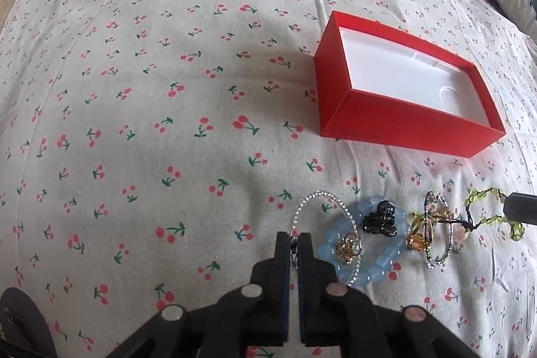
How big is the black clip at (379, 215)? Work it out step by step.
Physical size ≈ 2.2 cm
Edges: (379, 202), (379, 234)
Size in pixels = 234 − 202 = 32 px
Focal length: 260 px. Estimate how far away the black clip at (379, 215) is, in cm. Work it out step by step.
Distance from the camera = focal length × physical size ÷ size in pixels = 260 × 2.2 ÷ 32 = 17.9 cm
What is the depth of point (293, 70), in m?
0.208
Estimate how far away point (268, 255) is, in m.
0.152
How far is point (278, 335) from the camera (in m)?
0.064
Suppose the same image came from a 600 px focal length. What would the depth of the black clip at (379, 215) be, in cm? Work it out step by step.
Distance from the camera = focal length × physical size ÷ size in pixels = 600 × 2.2 ÷ 32 = 41.2 cm
